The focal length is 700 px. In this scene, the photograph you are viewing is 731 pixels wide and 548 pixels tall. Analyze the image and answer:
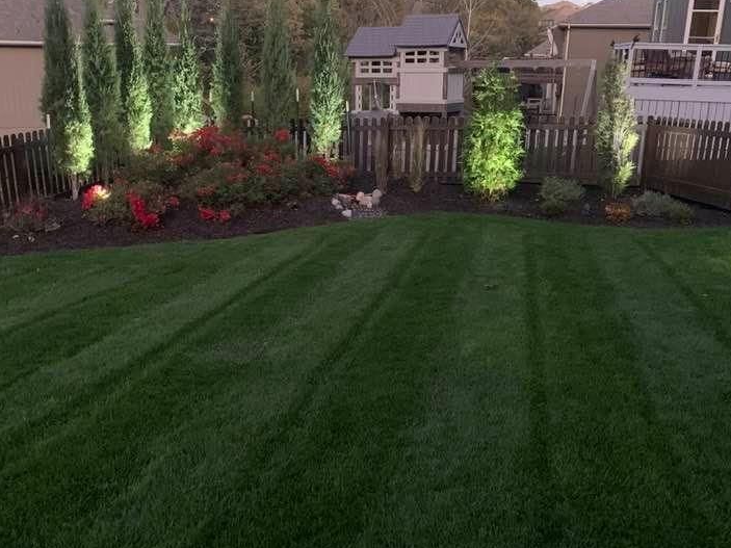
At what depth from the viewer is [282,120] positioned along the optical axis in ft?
42.6

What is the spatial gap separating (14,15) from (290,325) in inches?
827

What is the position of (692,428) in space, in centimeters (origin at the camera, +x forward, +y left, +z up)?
(344, -160, -76)

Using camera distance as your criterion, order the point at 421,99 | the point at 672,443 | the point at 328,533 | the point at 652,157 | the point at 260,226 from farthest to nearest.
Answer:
the point at 421,99 → the point at 652,157 → the point at 260,226 → the point at 672,443 → the point at 328,533

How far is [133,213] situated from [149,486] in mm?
6553

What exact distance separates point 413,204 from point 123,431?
25.3 feet

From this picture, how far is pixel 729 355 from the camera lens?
4.45 metres

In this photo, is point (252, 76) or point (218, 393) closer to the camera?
point (218, 393)

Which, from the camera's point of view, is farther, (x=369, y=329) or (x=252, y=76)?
(x=252, y=76)

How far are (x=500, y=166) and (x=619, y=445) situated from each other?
789 cm

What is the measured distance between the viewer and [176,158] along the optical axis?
1023cm

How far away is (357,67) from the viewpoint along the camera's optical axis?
24768 mm

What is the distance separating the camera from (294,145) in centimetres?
1181

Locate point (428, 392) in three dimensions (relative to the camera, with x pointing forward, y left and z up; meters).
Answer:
(3.84, -0.35, -0.65)

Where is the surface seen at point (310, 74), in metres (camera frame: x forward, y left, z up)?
(12.76, 1.00, 3.64)

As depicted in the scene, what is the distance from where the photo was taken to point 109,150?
11061 mm

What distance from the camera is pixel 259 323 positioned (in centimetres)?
498

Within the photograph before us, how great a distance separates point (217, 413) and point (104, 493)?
0.79 meters

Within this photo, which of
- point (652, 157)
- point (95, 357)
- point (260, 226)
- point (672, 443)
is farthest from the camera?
point (652, 157)

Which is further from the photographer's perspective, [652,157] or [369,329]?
[652,157]

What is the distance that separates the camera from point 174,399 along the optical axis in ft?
12.2

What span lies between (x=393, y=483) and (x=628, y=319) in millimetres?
2884

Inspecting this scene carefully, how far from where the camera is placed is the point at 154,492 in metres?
2.84
